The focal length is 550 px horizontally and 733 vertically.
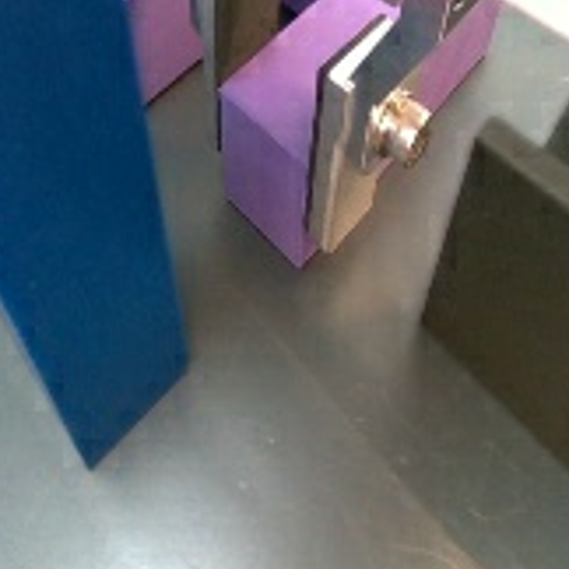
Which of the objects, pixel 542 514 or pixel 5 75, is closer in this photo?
pixel 5 75

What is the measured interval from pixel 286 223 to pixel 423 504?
0.209 feet

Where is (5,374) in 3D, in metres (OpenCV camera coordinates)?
(-0.071, 0.017, 0.135)

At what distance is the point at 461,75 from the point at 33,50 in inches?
6.02

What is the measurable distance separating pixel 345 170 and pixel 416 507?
0.196 feet

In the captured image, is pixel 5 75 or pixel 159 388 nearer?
pixel 5 75

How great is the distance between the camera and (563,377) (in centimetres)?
11.7

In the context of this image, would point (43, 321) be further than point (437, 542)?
No

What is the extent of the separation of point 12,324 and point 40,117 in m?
0.03

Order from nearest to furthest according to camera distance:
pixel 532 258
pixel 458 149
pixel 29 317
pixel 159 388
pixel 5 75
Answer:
pixel 5 75 < pixel 29 317 < pixel 532 258 < pixel 159 388 < pixel 458 149

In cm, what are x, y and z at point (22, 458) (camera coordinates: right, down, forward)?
(-6.1, 3.1, 12.5)

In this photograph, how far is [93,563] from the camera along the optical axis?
11.5 centimetres

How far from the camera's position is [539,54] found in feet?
0.64

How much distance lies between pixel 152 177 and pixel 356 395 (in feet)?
0.22

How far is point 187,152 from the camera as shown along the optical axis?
171 mm

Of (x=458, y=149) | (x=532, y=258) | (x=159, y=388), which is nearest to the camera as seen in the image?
(x=532, y=258)

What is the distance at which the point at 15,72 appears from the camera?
6.7 cm

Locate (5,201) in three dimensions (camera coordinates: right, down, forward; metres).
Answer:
(-0.039, -0.009, 0.074)

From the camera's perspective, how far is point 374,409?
134 millimetres

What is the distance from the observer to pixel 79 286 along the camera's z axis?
94 millimetres

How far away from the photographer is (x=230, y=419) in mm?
131

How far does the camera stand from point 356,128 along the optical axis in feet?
0.40
